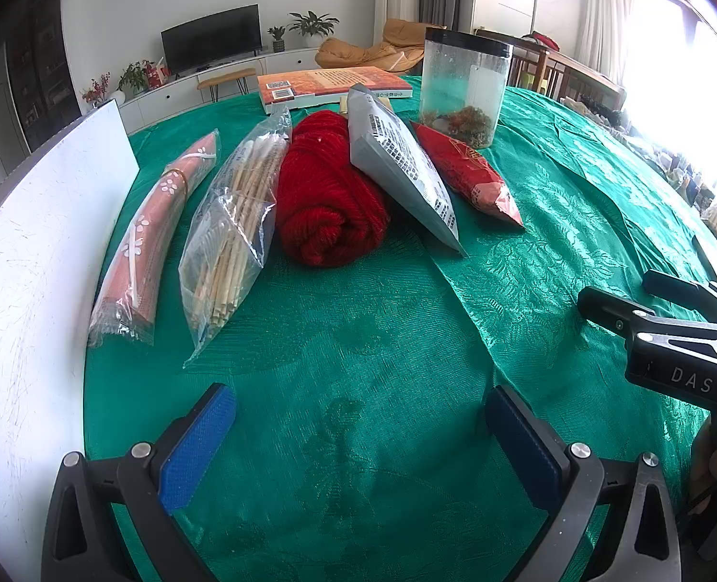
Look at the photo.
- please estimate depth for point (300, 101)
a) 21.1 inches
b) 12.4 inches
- b
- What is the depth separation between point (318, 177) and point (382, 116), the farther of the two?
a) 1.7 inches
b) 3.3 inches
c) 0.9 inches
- c
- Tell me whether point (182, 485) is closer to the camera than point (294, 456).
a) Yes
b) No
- a
